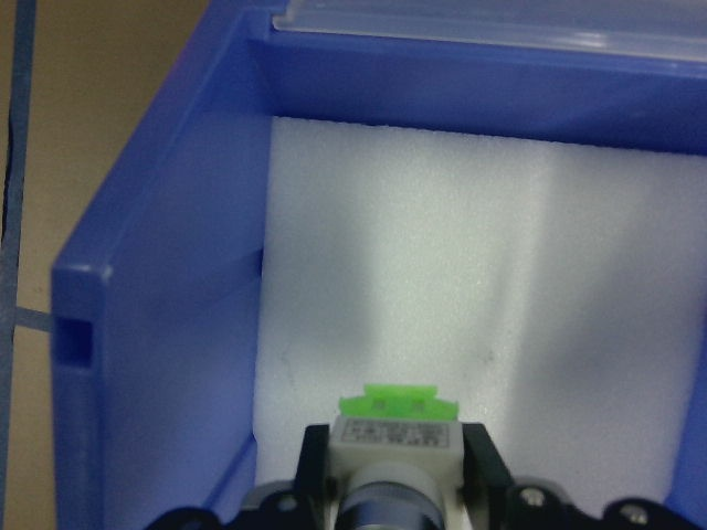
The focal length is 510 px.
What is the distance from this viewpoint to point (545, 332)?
0.765ft

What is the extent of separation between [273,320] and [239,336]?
28 mm

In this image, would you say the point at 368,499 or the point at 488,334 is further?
the point at 488,334

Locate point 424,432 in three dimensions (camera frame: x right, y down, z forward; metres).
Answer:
(0.019, 0.048, 0.147)

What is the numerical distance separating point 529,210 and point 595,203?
1.11 inches

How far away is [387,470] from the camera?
13.7 cm

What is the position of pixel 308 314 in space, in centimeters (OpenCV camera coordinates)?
(-2.3, 2.4, 24.3)

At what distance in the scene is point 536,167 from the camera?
22.3 cm

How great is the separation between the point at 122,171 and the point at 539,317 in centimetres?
18.2

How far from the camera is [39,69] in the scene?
0.242m

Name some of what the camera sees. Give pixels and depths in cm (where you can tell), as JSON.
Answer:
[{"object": "button", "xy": [397, 430], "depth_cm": 14.8}, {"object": "blue bin", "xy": [167, 276]}]

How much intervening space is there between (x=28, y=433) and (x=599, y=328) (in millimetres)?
296

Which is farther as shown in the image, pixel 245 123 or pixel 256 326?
pixel 256 326

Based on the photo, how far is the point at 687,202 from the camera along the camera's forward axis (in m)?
0.219

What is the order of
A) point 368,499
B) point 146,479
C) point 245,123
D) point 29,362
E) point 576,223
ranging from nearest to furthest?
point 368,499, point 146,479, point 245,123, point 576,223, point 29,362

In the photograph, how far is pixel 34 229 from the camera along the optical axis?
0.835 feet

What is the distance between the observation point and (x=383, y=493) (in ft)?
0.426

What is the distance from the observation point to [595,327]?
0.231 metres
